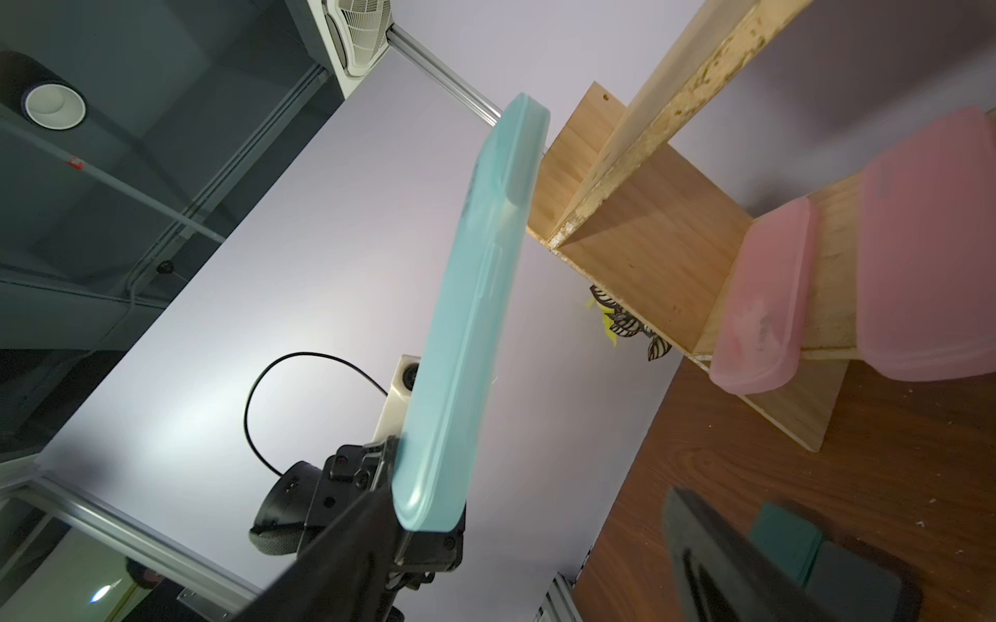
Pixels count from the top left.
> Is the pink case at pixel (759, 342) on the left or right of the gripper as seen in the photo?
right
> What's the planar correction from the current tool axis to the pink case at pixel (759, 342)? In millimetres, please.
right by 209 millimetres, then down by 68 millimetres
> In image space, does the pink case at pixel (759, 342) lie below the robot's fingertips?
no
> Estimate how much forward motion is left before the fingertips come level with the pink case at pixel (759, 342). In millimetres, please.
199 millimetres
